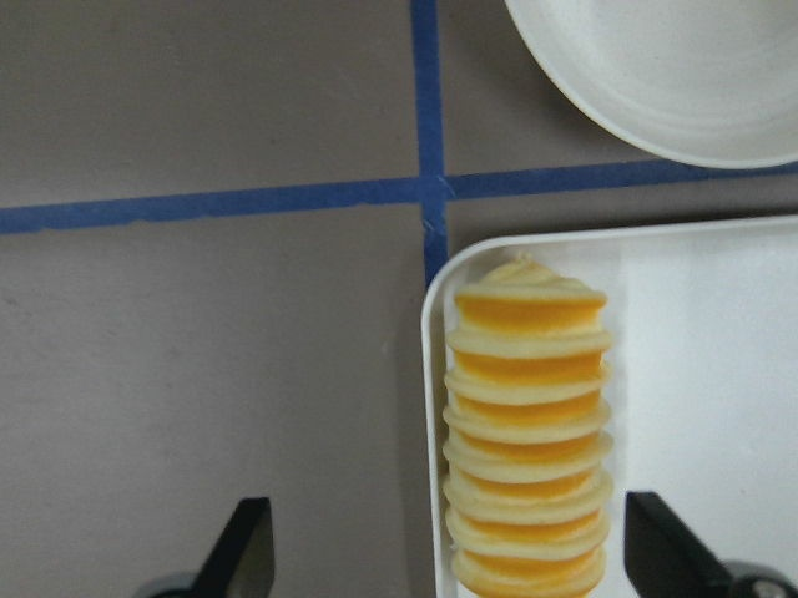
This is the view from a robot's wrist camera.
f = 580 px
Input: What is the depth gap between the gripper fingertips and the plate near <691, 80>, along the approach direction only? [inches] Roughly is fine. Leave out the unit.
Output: 3
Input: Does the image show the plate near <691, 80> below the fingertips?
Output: no
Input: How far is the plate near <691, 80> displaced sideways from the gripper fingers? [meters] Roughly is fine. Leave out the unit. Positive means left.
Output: -0.10
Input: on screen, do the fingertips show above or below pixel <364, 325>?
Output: below
